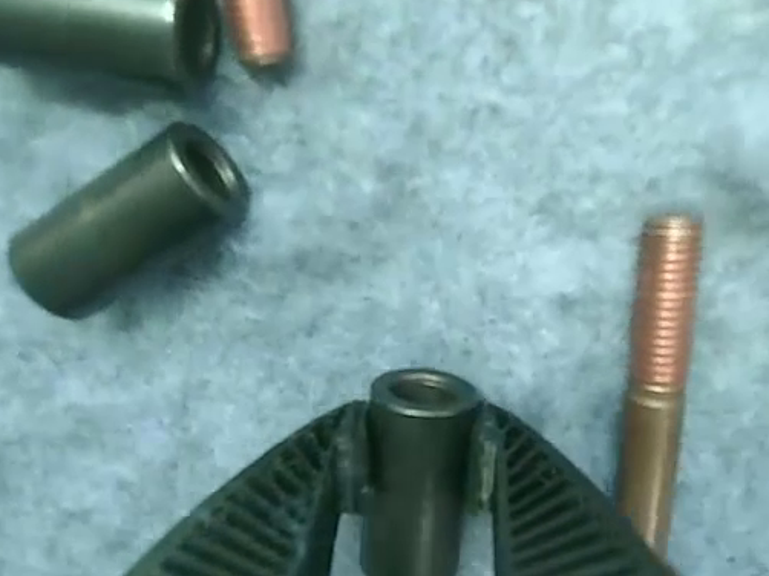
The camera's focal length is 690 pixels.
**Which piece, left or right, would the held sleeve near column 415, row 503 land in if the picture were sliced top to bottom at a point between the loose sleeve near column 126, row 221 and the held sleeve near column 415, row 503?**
right

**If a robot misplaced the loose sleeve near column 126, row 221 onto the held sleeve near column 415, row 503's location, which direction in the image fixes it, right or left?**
left

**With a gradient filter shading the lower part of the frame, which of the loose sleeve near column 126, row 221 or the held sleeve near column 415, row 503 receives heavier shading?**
the held sleeve

